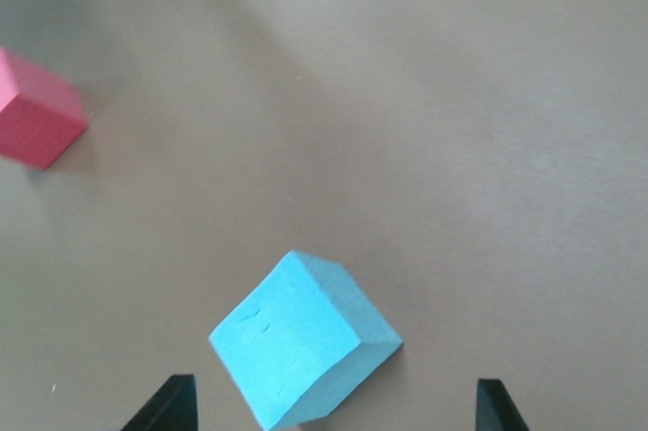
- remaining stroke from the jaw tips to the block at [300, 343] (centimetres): 5.8
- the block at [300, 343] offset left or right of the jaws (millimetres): 22 to the left
